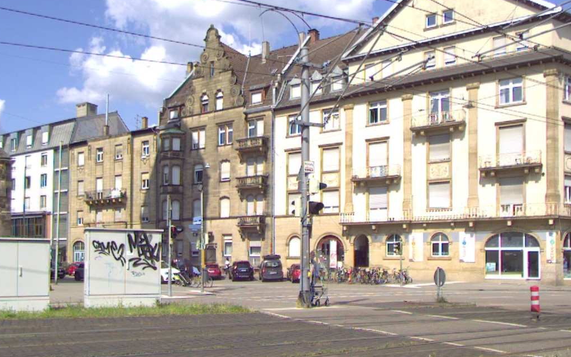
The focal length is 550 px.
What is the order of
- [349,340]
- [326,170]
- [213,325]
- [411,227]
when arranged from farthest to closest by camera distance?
[326,170], [411,227], [213,325], [349,340]

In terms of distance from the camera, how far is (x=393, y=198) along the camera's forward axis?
46482 millimetres

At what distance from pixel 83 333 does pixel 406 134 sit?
40.1 metres

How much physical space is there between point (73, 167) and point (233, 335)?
63513 mm

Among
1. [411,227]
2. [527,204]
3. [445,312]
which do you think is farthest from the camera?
[411,227]

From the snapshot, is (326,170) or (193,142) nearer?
(326,170)

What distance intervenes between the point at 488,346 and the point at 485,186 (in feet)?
119

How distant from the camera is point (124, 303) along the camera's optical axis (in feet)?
45.5

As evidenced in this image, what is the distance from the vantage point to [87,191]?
209 feet

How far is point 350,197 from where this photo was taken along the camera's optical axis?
4833cm

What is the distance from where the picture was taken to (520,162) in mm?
41462

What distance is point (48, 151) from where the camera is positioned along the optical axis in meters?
70.4

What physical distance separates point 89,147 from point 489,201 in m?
45.5

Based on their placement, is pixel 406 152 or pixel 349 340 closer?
pixel 349 340

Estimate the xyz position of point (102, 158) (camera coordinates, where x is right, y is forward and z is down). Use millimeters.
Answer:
(-21697, 64054, -2310)

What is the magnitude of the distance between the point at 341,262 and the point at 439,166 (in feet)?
34.5

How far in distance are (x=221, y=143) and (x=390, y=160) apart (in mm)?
17775

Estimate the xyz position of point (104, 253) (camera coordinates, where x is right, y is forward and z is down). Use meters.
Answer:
(-4.78, 14.02, 1.88)

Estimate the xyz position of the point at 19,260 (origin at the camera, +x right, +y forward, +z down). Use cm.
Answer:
(-659, 1292, 191)

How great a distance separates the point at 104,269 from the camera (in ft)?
45.8

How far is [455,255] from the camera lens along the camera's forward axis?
43.4m

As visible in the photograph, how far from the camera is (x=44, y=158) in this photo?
70.5 metres
